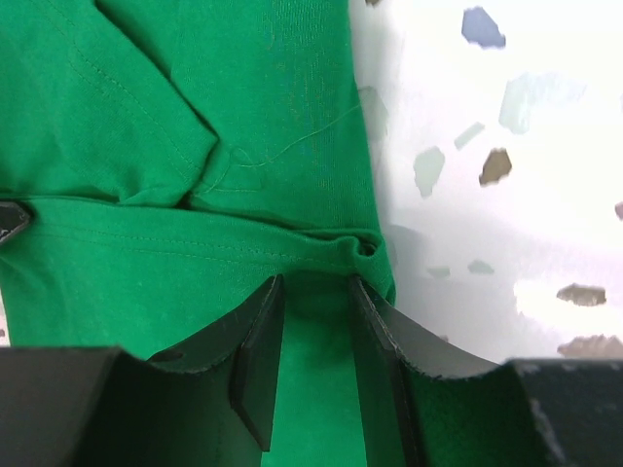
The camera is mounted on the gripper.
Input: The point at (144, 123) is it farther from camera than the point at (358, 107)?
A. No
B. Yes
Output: B
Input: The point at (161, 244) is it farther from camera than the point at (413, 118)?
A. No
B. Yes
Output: B
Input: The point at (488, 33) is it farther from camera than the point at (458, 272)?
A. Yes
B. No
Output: B
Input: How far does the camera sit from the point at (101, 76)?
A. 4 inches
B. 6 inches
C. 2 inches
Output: B
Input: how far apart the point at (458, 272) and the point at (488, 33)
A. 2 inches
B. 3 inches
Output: B
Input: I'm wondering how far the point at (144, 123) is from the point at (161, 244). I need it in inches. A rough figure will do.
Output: 2 inches
